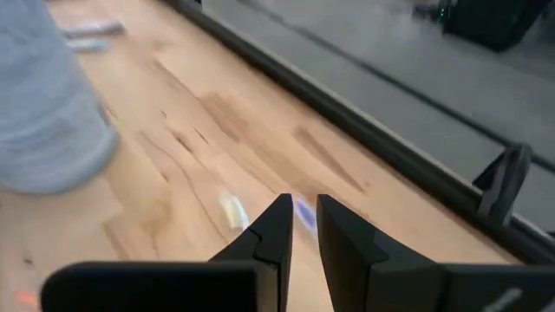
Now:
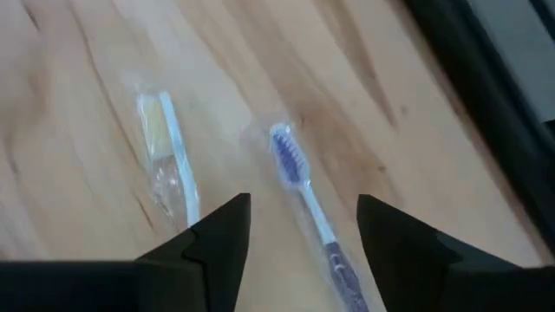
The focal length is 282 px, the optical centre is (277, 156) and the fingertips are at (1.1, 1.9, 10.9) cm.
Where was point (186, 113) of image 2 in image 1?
[247, 204]
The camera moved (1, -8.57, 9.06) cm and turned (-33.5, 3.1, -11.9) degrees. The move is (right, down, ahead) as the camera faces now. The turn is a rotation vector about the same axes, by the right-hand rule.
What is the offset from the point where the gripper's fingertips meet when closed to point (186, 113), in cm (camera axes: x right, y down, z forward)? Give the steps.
Same point in image 1: (247, 204)
Lens distortion: small
Without the rotation = (247, 204) rotated by (33.5, -3.1, 11.9) degrees = (236, 22)
Shift in y = 22 - 113 = -91 px
Pixels from centre = 22 - 156 = -134 px
Depth = (focal length · move down - pixels from centre · move ahead) / shift = (282 · (-8.57) - (-134) · 9.06) / (-91) = (-2416.74 - (-1214.04)) / (-91) = -1202.7 / (-91) = 13.2 cm
Right of the camera = (x - centre x) · depth / focal length = (186 - 277) · 13.2 / 282 = -4.3 cm
Down from the camera = (y - centre y) · depth / focal length = (113 - 156) · 13.2 / 282 = -2.0 cm
Offset = (right, down, depth) - fingertips = (-4.3, -2.0, 13.2) - (1.1, 1.9, 10.9) = (-5.4, -3.9, 2.3) cm
Would closing now pinch that exact spot? no
